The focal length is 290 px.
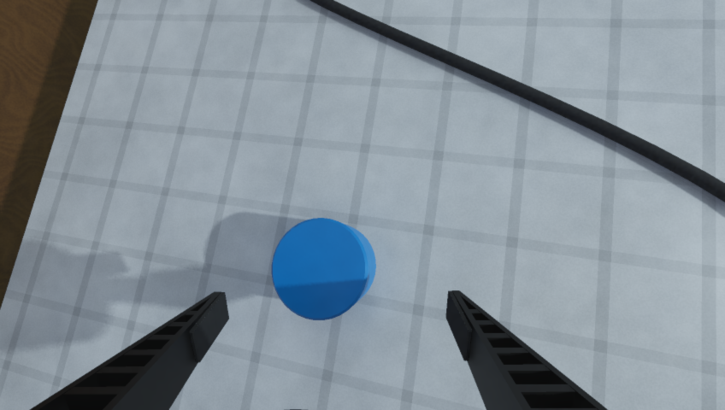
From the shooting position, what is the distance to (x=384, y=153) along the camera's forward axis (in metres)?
0.166

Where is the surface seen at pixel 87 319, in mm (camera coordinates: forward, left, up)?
(181, 173, -72)

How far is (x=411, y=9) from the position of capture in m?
0.178

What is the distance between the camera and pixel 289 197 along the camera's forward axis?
17.1 centimetres

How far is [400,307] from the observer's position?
0.496ft

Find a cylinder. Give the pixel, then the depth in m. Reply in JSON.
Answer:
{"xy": [322, 268], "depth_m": 0.129}

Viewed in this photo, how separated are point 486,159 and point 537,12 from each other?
3.60 inches

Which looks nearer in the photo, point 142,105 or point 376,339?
point 376,339

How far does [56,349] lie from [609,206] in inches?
12.98

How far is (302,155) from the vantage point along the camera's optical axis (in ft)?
0.572

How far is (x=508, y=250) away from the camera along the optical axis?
0.482ft

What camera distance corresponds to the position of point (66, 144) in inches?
8.13

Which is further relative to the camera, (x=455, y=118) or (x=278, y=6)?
(x=278, y=6)

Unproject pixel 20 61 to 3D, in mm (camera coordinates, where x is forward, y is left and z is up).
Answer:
(361, 429, 181)

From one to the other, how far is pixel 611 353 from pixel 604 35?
6.41 inches

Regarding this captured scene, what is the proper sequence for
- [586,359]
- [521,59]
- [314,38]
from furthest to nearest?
1. [314,38]
2. [521,59]
3. [586,359]

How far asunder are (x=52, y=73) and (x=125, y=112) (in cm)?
33.9

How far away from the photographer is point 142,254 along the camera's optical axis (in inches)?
7.16
